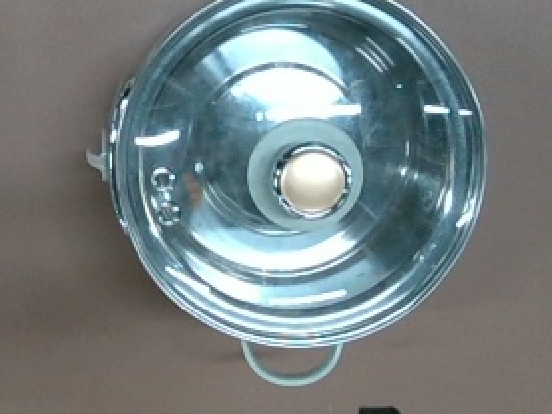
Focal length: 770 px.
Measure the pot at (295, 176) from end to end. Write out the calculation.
Physical size ≈ 24.4 cm
Opposite edges: (170, 295), (430, 31)
Apparent size = √((430 - 170)² + (295 - 31)²) = 371 px
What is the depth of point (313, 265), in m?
0.577
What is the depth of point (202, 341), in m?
0.649
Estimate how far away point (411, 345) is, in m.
0.648
